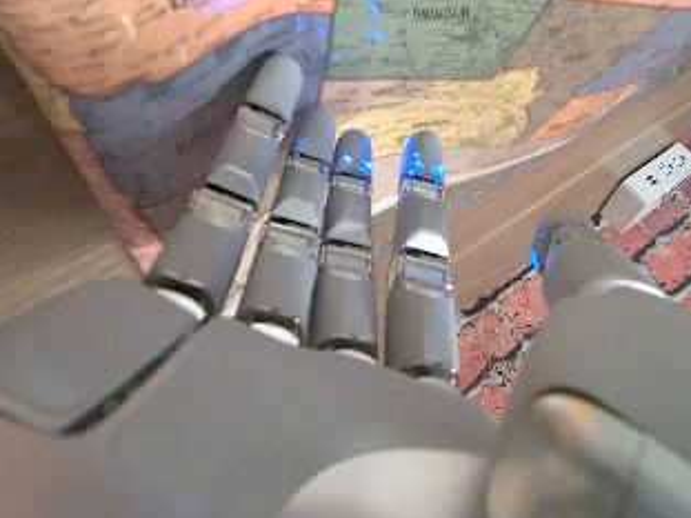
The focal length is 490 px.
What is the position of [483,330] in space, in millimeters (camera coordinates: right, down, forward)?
(178, 83, 616)

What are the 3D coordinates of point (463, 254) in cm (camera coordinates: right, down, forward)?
(11.5, -0.5, 46.3)

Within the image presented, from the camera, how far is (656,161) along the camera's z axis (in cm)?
67.7

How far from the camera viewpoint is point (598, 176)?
22.23 inches

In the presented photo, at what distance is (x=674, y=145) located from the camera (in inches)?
27.34

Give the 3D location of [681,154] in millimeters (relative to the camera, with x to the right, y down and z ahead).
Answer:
(509, -146, 690)

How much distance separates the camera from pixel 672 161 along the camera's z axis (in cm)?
68.5

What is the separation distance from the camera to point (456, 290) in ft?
1.78

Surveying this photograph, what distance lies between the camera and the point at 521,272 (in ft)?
2.15

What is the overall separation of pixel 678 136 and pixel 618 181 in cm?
13.1

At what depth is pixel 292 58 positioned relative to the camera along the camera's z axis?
15.1cm

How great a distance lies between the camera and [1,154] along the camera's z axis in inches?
5.82

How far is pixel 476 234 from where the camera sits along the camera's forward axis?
441mm
